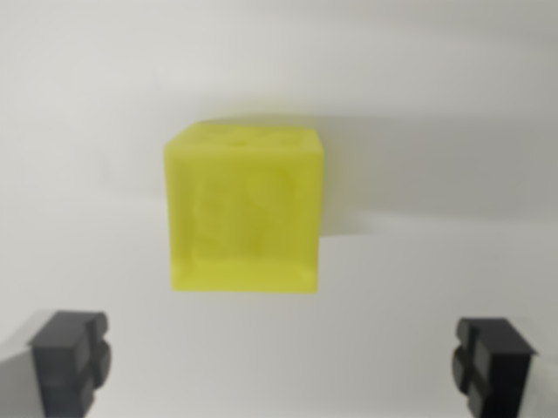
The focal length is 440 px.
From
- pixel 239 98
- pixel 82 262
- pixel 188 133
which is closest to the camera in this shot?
pixel 188 133

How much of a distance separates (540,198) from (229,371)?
17.1 cm

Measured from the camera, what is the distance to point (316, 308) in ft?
0.712

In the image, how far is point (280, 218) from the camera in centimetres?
15.3

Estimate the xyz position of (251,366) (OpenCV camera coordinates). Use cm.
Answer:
(-1.8, 8.0, 22.7)

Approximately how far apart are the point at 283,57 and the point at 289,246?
8.1 cm

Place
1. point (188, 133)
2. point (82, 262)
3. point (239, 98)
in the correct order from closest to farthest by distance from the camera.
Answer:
point (188, 133) < point (239, 98) < point (82, 262)

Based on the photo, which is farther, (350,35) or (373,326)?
(373,326)

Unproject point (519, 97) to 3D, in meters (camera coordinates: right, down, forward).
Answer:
(0.098, -0.047, 0.187)

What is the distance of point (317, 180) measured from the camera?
5.88 inches

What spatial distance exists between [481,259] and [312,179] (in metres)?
0.107

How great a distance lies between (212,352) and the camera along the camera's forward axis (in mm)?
225

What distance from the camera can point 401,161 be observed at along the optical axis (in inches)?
7.69

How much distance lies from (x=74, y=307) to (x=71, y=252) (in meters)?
0.029

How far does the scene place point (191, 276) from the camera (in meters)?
0.156

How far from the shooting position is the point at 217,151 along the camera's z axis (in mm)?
145

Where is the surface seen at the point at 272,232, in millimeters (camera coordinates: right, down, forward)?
(-5, 8, 154)

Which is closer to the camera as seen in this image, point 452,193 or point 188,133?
point 188,133

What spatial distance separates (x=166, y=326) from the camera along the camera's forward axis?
8.68 inches

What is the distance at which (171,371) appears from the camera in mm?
228

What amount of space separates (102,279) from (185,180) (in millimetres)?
97

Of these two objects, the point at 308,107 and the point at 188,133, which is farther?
the point at 308,107
